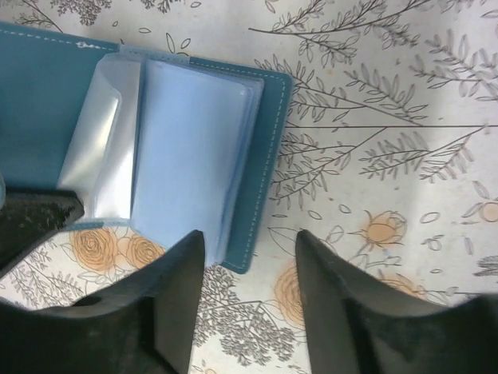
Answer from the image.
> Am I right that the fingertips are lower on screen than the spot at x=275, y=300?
no
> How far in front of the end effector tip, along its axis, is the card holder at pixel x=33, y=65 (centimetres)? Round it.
5
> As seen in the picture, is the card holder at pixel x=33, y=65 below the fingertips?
no
